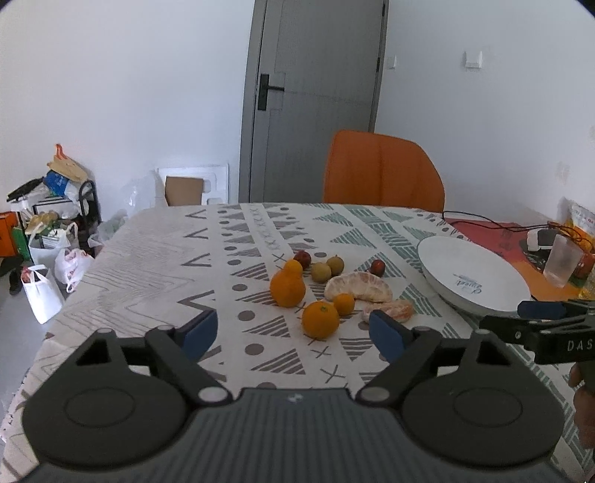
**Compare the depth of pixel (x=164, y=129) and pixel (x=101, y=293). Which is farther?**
pixel (x=164, y=129)

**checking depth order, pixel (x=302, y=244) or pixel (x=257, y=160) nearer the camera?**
pixel (x=302, y=244)

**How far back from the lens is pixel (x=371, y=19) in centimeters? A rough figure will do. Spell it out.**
one hundred thirty-three centimetres

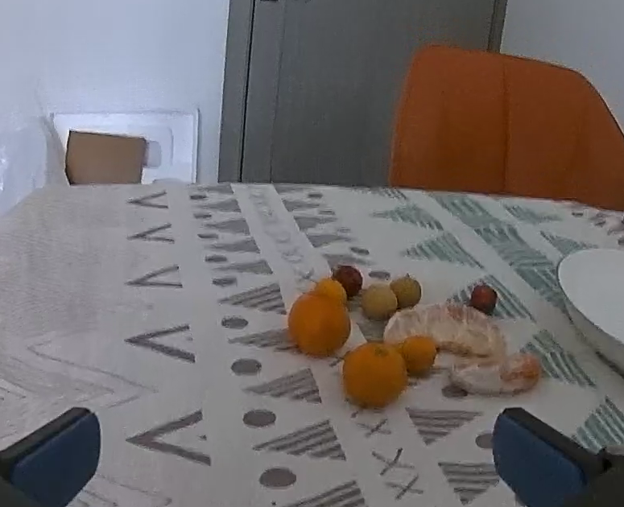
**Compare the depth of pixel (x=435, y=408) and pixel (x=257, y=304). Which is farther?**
pixel (x=257, y=304)

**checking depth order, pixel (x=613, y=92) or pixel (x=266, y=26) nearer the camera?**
pixel (x=613, y=92)

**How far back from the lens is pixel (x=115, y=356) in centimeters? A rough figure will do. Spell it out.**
thirty-five centimetres

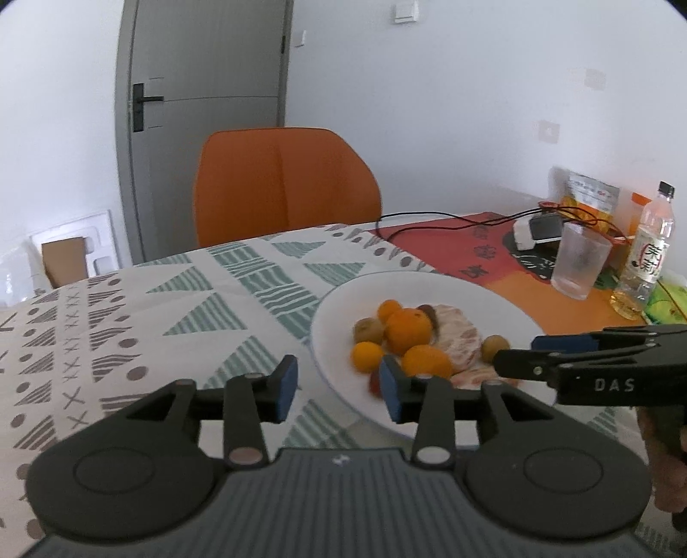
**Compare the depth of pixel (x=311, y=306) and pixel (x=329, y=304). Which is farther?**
pixel (x=311, y=306)

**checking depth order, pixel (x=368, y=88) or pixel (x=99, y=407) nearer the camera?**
pixel (x=99, y=407)

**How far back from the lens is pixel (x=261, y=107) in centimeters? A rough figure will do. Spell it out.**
one hundred forty-three centimetres

